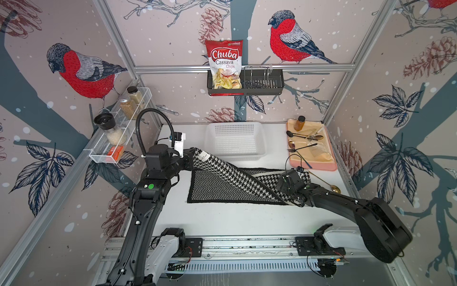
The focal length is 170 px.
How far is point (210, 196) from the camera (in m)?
0.892
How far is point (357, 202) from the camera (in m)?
0.487
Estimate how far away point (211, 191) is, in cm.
90.4
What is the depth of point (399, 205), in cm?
73.9
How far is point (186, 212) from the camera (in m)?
0.876
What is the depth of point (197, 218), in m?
0.859
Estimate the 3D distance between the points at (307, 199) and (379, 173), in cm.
46.4
